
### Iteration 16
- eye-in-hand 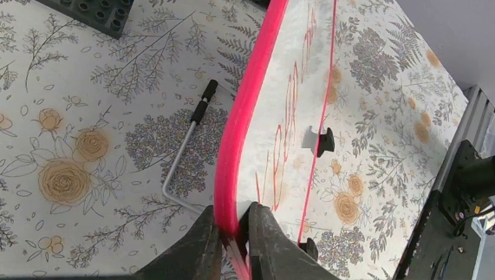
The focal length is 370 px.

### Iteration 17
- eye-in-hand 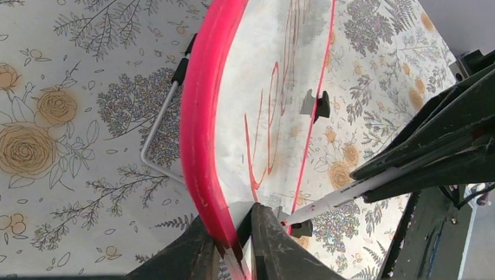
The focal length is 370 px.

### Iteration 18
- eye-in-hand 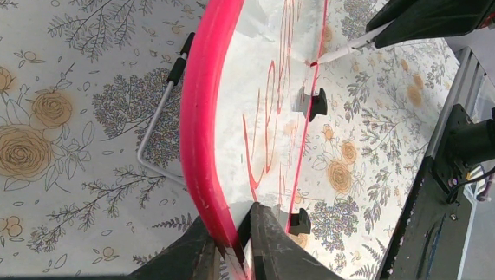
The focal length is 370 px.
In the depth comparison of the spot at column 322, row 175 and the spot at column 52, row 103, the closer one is the spot at column 52, row 103.
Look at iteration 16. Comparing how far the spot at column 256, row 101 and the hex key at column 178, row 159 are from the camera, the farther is the hex key at column 178, row 159.
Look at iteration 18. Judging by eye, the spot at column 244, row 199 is 12.2 cm from the camera.
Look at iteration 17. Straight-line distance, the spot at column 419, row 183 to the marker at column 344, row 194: 4.2 cm.
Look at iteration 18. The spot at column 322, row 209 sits 40.6 cm from the camera.
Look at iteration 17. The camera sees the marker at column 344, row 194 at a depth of 22.4 cm.
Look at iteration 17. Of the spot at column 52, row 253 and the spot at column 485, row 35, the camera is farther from the spot at column 485, row 35.
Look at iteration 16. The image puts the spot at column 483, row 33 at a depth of 78.8 cm.
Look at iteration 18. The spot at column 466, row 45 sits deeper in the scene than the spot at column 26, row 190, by 57.5 cm.
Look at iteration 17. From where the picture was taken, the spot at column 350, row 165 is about 46.0 cm away.
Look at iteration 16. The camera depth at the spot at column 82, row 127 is 32.7 cm.
